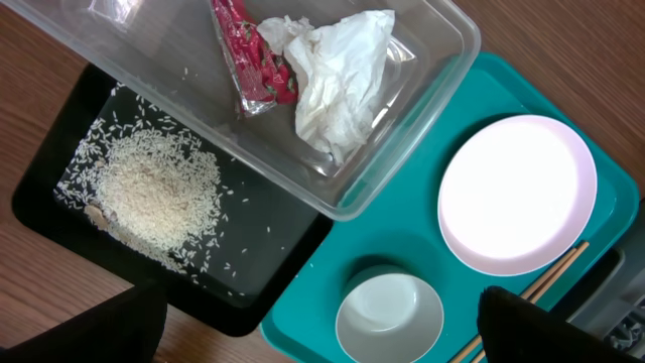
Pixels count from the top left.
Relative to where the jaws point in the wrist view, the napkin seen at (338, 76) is 2.8cm up.
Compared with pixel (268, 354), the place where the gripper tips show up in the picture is higher.
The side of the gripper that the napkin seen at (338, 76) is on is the right.
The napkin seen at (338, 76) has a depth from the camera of 29.6cm.
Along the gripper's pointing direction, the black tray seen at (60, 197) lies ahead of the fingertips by 23.4cm.
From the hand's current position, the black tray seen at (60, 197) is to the left.
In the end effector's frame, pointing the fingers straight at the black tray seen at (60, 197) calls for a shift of 28.3cm left and 9.5cm down.
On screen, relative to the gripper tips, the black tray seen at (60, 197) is higher.
